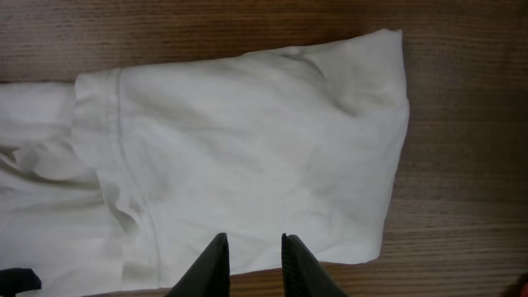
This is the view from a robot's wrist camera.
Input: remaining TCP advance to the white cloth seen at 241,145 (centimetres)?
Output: Roughly 10.2 centimetres
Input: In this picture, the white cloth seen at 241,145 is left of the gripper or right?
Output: Left
